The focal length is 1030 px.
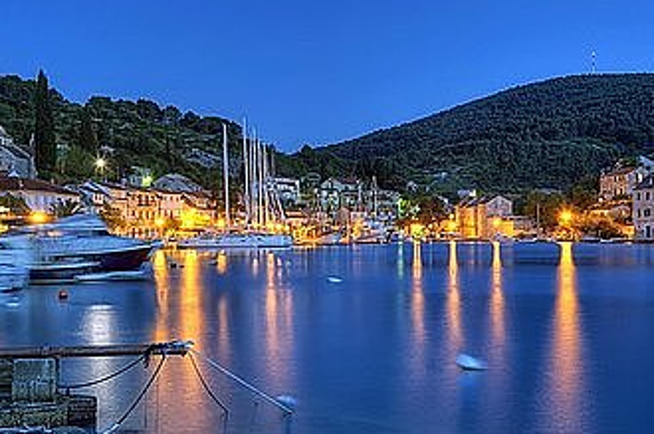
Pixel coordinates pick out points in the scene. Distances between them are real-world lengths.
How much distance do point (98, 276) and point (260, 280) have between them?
10.9 metres

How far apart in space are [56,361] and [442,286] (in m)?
42.3

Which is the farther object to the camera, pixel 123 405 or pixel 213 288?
pixel 213 288

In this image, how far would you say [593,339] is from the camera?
29.2m

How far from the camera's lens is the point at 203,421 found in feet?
52.7

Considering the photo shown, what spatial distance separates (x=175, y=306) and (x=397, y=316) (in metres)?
8.97

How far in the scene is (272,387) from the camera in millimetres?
20133

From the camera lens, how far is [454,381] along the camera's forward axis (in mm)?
21581

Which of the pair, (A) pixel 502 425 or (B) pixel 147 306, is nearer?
(A) pixel 502 425

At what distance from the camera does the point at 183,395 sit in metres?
18.4

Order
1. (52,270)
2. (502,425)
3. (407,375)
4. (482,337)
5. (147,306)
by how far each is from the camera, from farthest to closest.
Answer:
(52,270)
(147,306)
(482,337)
(407,375)
(502,425)

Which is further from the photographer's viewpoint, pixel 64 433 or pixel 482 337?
pixel 482 337

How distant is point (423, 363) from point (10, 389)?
11.3m

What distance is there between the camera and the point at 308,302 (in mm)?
44207

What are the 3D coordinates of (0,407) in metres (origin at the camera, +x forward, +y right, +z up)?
(13.99, -4.41, -2.57)

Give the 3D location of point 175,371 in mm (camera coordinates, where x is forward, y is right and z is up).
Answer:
(21289, -3124, -3182)

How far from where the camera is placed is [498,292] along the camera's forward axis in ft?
166

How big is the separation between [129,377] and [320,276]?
4671 centimetres

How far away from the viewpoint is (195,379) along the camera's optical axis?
20.4 m

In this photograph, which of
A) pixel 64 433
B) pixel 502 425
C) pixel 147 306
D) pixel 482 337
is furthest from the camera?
pixel 147 306

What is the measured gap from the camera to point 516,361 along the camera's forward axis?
2459 cm

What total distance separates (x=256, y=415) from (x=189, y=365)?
19.2 ft

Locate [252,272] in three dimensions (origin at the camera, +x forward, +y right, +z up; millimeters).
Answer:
(70264, -5070, -3777)
